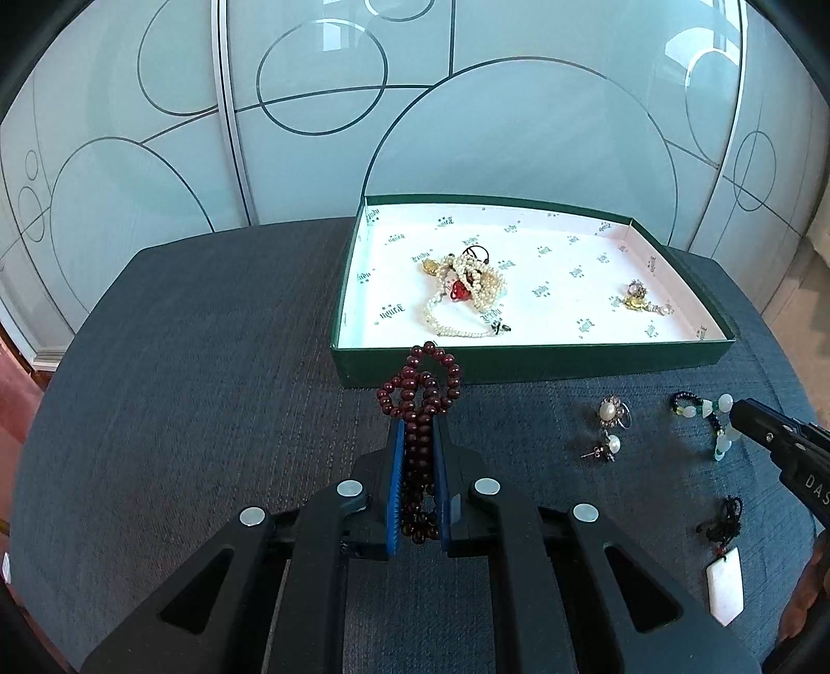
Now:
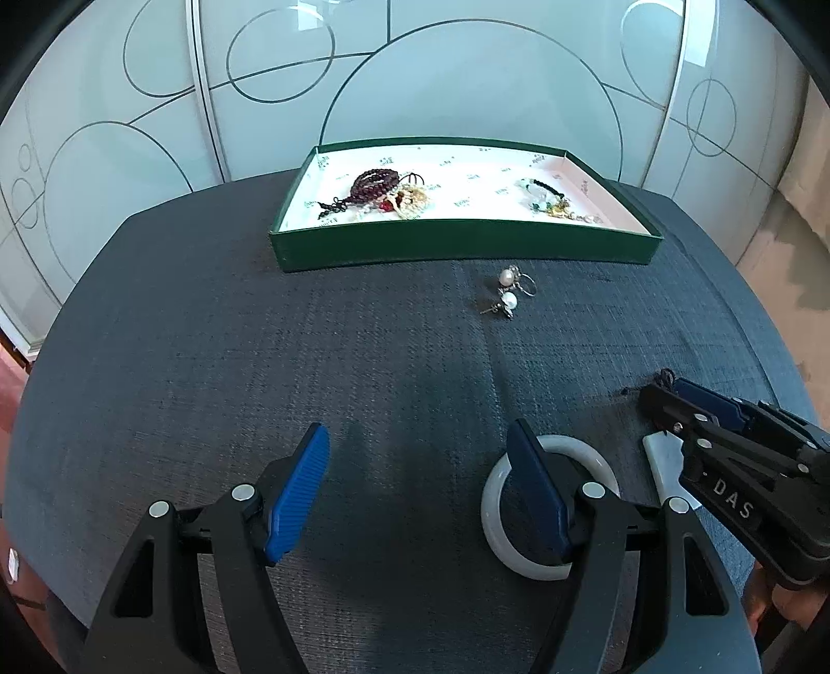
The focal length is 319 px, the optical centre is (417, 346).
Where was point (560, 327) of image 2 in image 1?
[651, 464]
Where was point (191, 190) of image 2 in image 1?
[211, 228]
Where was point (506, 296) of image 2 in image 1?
[612, 440]
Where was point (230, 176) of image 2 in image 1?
[256, 216]
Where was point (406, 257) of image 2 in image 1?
[498, 379]
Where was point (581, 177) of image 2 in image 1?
[648, 252]
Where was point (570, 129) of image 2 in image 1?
[631, 189]
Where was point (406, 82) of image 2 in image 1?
[468, 125]
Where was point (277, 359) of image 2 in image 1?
hidden
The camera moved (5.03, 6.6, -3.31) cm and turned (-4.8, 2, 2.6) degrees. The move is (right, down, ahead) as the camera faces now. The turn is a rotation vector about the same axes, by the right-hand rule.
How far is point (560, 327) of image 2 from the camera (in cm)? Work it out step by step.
In image 1: (651, 464)
Lens distortion: too large to triangulate
Depth by eye ≈ 19.1 cm
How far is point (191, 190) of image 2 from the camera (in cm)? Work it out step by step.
In image 1: (211, 228)
Lens distortion: too large to triangulate
Depth by eye ≈ 37.4 cm
